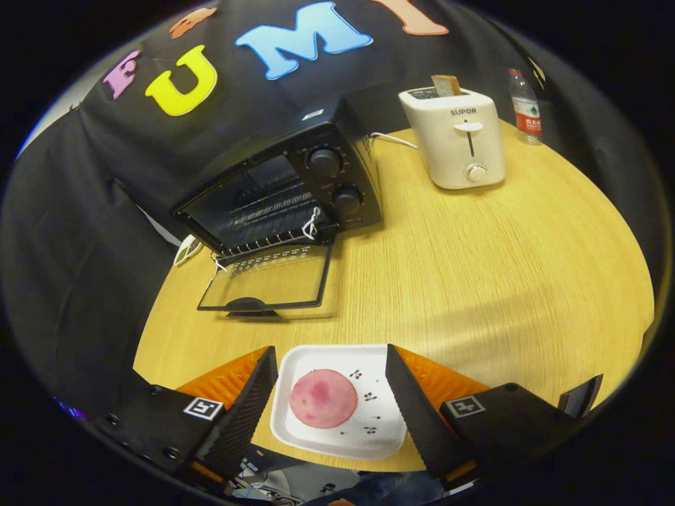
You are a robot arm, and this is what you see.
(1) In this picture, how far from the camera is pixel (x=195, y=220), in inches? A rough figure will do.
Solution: Approx. 14 in.
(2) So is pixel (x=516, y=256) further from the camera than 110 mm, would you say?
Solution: Yes.
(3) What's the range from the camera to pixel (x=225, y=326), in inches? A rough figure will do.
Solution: Approx. 13 in.
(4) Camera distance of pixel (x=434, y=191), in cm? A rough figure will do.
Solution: Approx. 33 cm.
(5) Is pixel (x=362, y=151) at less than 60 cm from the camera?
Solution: Yes.
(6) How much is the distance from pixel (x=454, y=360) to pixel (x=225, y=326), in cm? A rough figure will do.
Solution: Approx. 35 cm.
